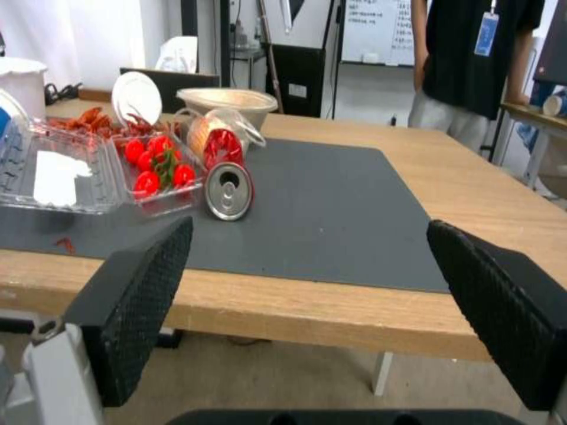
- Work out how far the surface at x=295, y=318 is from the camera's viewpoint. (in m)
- 0.216 m.
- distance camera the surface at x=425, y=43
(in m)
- I'd estimate 1.245 m.
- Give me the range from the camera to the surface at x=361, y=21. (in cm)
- 227.3 cm, roughly.
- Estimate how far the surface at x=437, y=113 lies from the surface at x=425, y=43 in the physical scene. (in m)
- Looks like 0.237 m.
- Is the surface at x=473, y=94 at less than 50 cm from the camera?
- nope
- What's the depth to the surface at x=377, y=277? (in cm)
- Around 25.4 cm.
